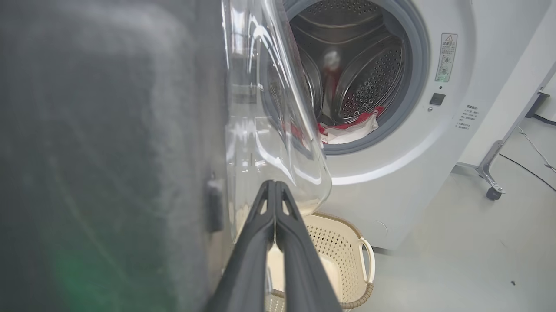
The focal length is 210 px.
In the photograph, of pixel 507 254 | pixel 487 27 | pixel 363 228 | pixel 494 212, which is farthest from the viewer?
pixel 494 212

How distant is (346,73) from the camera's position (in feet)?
2.271

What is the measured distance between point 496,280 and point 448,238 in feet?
0.546

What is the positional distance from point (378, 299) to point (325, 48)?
2.392 ft

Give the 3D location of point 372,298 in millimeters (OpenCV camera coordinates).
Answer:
(236, 332, 527)

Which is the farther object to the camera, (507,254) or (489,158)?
(489,158)

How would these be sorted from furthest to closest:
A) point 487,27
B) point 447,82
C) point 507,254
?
point 507,254 > point 447,82 > point 487,27

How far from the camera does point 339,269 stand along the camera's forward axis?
0.567 metres

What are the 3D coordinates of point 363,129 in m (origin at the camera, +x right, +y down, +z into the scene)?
(0.191, -0.086, 0.476)

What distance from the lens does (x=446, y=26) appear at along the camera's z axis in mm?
328

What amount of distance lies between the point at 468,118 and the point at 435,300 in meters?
0.472

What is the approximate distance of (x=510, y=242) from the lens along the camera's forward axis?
2.414ft

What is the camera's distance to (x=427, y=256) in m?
0.649

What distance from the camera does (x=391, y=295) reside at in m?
0.537

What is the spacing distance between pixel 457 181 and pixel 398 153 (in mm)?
869

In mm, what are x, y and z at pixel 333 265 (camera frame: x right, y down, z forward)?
(151, 271, 581)

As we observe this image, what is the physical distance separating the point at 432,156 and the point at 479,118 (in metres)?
0.104

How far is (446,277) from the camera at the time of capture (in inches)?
23.58

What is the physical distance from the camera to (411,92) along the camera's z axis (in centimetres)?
39.2

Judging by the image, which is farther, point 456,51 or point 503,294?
point 503,294

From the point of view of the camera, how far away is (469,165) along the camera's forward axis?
1.024m

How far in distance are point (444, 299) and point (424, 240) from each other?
7.85 inches

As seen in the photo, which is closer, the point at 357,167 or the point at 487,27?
the point at 487,27
